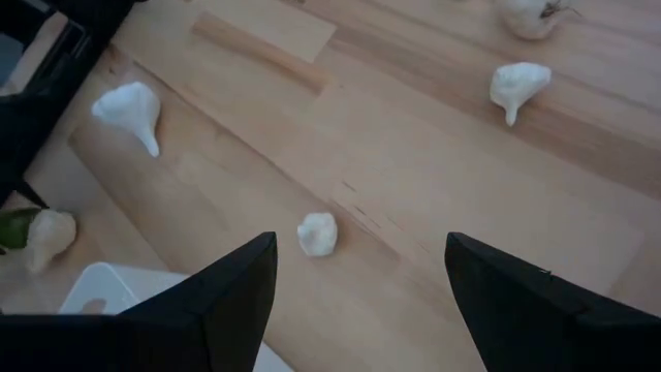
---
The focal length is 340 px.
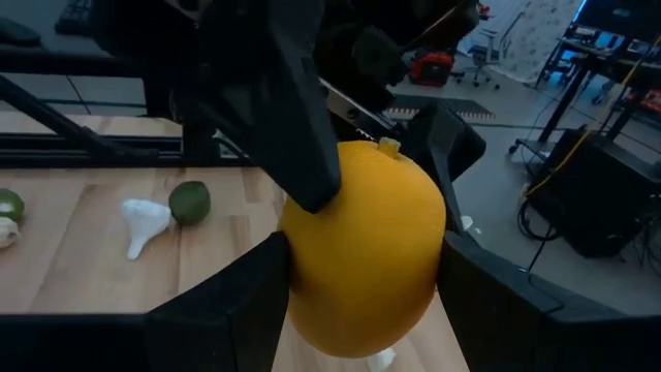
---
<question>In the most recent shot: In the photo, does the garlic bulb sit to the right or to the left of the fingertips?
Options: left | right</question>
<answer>left</answer>
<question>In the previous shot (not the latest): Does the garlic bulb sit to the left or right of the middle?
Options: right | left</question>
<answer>right</answer>
